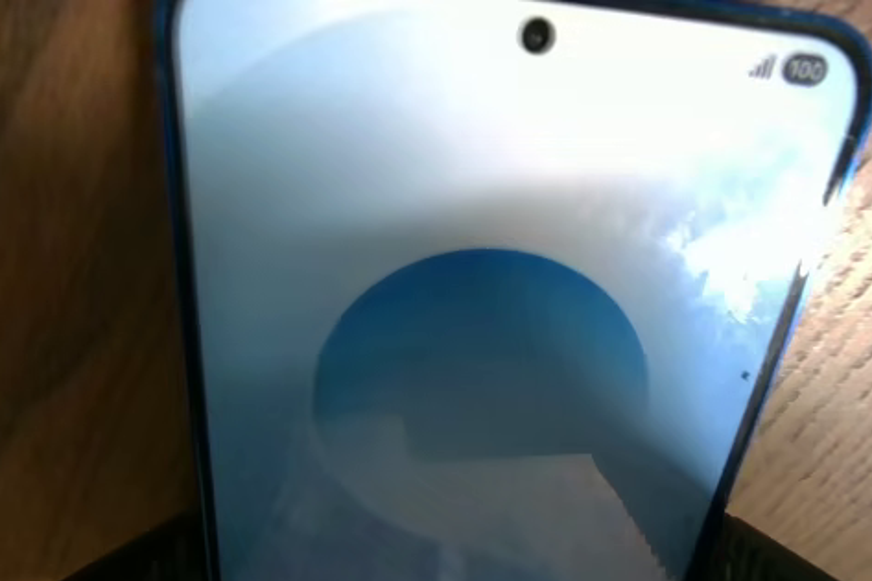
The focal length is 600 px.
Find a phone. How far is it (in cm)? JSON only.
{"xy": [506, 190], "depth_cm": 7.5}
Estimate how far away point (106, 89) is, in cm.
6.8
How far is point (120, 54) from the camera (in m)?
0.07
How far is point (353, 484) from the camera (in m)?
0.09
